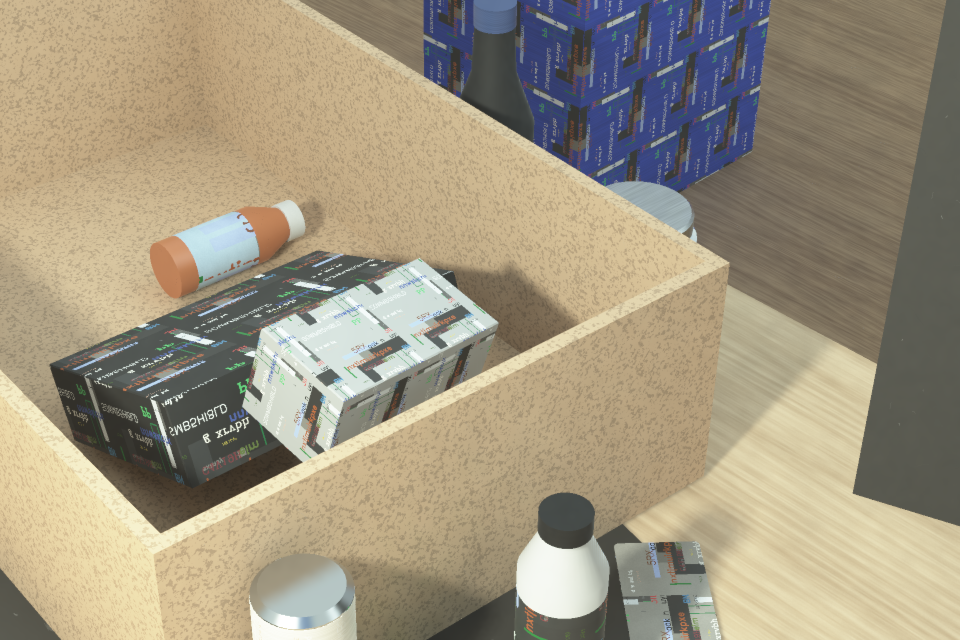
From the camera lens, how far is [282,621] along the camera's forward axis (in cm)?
85.4

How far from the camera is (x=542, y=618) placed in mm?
934

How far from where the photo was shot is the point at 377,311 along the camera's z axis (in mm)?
1012

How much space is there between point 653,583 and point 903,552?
16.4 cm

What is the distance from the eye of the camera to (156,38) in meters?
1.425

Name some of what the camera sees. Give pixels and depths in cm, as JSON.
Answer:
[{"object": "bottle", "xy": [562, 575], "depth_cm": 91.9}]

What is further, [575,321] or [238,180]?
[238,180]

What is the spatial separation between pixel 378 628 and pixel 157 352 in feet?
0.806

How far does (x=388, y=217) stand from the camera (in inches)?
51.94

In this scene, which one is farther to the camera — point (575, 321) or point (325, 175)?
point (325, 175)

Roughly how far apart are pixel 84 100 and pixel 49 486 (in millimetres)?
558

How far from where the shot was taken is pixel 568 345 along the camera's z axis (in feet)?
3.208

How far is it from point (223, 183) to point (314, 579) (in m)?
0.614

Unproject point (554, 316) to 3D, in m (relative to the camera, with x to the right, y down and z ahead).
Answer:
(0.051, -0.002, 1.195)

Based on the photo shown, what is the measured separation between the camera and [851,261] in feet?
8.217

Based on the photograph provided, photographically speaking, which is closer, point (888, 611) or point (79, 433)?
point (888, 611)

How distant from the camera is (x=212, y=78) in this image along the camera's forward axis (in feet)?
4.790

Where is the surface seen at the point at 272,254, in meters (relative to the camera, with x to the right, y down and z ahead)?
(-0.158, -0.050, 1.320)
